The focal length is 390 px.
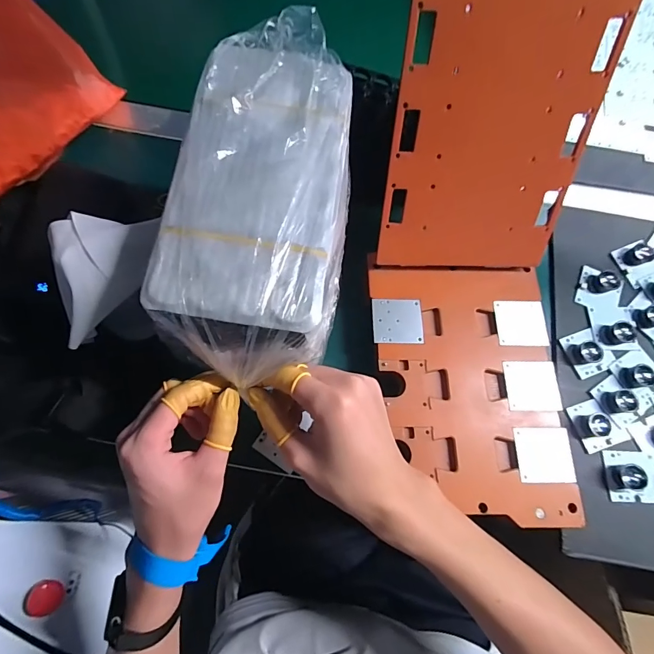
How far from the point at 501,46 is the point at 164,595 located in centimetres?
47.3

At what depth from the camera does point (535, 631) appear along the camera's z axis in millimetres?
272

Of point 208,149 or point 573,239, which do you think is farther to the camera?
point 573,239

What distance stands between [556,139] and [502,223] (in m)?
0.074

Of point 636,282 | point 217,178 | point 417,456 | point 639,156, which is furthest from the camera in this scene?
point 639,156

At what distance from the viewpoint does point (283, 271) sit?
0.227m

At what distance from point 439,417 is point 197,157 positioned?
0.930ft

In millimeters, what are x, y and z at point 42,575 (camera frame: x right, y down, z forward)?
(-280, 243, 366)

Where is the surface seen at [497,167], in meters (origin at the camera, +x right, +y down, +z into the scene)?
(0.142, -0.136, 0.336)

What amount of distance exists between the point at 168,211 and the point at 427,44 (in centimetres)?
22.2

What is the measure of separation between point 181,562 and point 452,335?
0.964 ft

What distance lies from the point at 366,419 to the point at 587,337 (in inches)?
11.51

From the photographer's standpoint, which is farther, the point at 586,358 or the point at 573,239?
the point at 573,239

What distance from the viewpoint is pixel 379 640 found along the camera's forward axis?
41.3 centimetres

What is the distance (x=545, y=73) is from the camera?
30.0 centimetres

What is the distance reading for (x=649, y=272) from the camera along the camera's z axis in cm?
44.3

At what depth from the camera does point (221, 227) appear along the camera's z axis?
8.98 inches

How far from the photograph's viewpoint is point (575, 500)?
13.31 inches

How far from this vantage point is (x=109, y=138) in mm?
450

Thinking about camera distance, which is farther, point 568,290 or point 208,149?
point 568,290

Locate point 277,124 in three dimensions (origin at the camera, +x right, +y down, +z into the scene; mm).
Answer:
(-33, -132, 250)

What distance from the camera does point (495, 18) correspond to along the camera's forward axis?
0.911 ft

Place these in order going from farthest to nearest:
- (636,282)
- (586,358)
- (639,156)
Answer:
1. (639,156)
2. (636,282)
3. (586,358)
